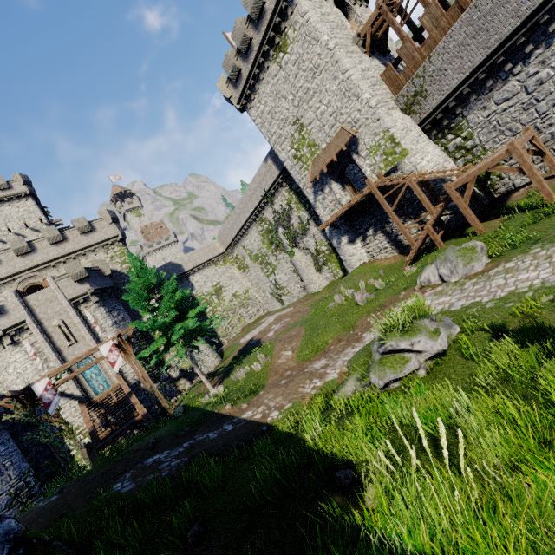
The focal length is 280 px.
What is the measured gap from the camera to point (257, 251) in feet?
139

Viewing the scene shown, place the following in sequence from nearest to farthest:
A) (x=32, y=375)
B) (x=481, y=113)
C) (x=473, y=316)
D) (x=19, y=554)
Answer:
(x=19, y=554) < (x=473, y=316) < (x=481, y=113) < (x=32, y=375)

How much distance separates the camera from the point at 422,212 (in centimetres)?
1970

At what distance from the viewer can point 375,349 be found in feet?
29.5

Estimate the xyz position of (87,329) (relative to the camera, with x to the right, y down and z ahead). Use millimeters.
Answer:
(-17931, 4861, 26141)

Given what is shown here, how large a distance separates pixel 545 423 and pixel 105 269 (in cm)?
3483

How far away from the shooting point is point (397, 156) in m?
19.5

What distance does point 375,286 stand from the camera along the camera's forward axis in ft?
63.4

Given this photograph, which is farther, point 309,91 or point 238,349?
point 238,349

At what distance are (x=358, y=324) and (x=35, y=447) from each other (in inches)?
1134

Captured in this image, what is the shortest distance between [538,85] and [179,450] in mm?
24050

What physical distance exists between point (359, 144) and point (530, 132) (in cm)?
995

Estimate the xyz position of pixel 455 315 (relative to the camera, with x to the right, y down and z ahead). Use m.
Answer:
(6.07, 1.28, 9.45)

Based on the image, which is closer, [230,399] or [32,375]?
[230,399]

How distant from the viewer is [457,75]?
16.4m

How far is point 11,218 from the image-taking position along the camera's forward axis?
38781mm

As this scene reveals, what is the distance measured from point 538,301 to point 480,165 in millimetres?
10693

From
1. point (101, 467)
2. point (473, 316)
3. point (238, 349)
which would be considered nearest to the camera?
point (473, 316)

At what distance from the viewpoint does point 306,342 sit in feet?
53.4

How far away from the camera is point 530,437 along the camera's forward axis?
12.1 feet

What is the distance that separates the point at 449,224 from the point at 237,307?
113 ft

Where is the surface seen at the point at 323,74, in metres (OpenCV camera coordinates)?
(3.34, -14.93, 20.38)

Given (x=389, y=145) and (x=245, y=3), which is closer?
(x=389, y=145)
